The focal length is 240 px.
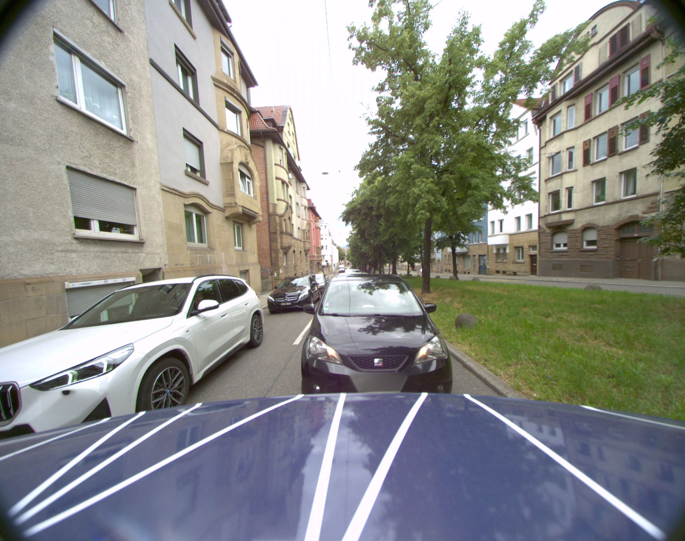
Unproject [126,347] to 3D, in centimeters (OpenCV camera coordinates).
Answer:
(-228, 78, 253)

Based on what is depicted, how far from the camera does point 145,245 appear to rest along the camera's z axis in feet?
25.8

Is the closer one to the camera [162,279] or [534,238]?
[162,279]

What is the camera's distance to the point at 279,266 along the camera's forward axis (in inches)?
884

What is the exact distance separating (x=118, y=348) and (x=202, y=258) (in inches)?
372

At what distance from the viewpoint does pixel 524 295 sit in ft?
30.2

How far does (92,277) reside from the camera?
20.3 ft

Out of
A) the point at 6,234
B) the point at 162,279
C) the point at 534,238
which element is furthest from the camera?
the point at 534,238

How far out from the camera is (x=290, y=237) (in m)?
24.5

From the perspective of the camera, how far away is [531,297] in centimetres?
872

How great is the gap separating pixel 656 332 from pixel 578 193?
21162 millimetres

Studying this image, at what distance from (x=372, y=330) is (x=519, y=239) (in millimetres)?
29942

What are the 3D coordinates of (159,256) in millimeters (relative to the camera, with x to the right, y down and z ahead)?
(-6470, -571, 8454)

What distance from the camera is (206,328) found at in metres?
3.49

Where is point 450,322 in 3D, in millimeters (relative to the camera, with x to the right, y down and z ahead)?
(2785, 1271, 6249)

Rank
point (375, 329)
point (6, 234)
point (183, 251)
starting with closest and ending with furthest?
point (375, 329) < point (6, 234) < point (183, 251)

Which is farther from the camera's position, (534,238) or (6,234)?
(534,238)

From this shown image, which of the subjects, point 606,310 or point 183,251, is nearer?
point 606,310

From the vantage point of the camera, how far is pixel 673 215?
16.3 ft

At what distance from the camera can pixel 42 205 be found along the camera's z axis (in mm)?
5270

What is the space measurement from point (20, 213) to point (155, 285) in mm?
3924

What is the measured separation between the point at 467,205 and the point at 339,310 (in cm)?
615

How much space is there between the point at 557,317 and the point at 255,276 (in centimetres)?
1568
